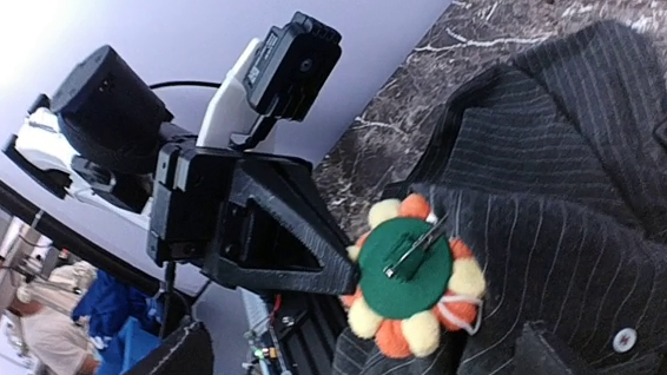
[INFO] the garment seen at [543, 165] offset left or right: 152 mm right
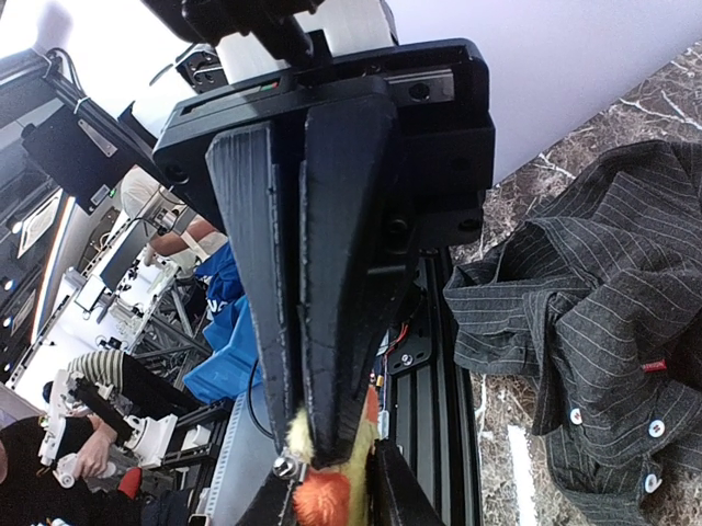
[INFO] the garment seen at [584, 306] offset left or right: 149 mm right
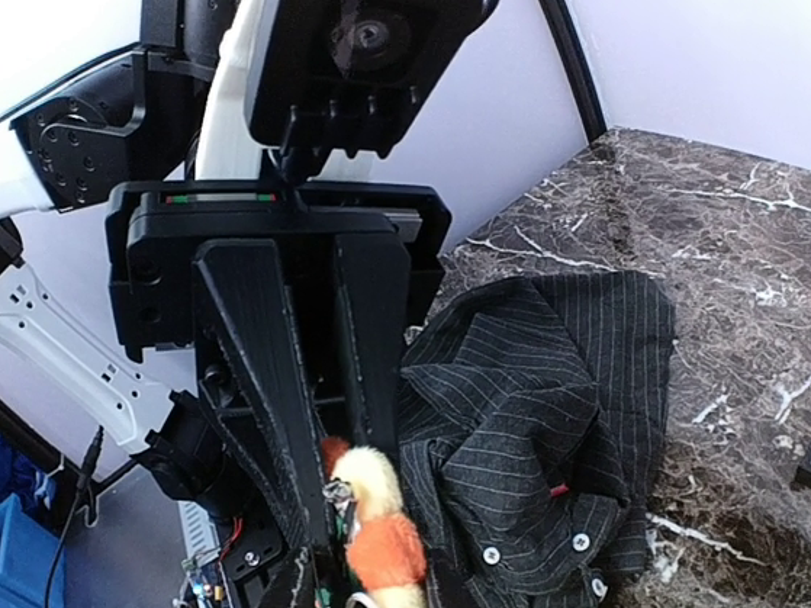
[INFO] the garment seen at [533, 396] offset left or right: 93 mm right
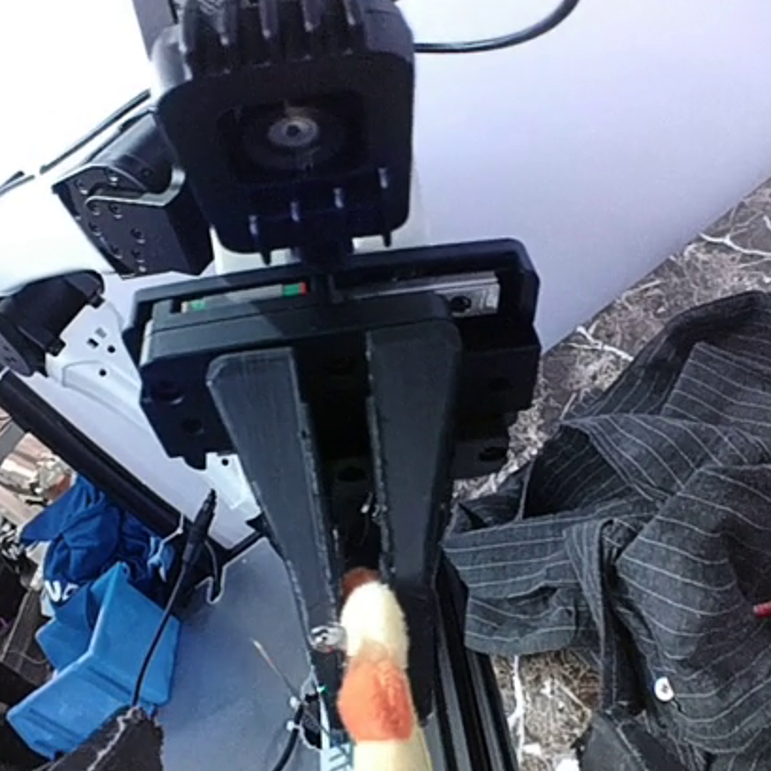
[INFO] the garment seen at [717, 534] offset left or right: 135 mm right
